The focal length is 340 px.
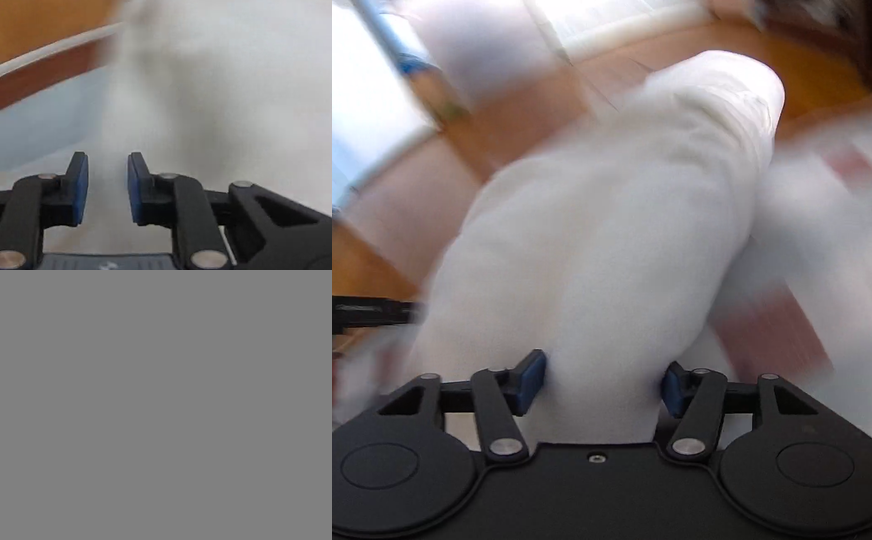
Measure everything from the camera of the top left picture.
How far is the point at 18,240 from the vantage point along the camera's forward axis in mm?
68

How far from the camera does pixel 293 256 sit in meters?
0.069

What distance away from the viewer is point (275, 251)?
70 millimetres

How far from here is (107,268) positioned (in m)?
0.064

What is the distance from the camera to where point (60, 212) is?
0.302 ft

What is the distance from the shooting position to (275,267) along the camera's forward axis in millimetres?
65

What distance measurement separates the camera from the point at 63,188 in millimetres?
100
